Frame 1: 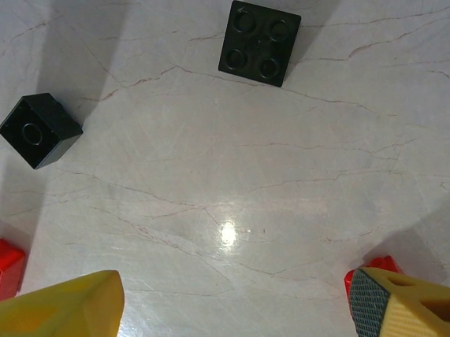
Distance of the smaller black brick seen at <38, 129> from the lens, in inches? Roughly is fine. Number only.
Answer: 7
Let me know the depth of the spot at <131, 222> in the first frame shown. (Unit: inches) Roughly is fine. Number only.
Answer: 8
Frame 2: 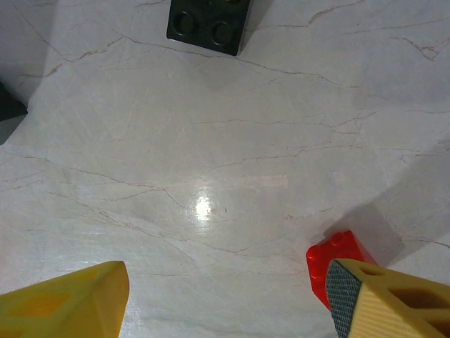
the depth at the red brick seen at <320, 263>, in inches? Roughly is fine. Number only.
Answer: 6
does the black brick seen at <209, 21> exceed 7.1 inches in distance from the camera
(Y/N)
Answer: N.
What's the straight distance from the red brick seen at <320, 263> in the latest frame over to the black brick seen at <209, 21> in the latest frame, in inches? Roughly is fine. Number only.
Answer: 5
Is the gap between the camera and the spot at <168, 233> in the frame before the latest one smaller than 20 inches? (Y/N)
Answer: Y.
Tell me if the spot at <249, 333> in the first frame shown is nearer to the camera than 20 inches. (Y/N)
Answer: Y.
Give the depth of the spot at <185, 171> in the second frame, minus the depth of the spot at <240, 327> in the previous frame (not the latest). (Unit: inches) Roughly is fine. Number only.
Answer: -2
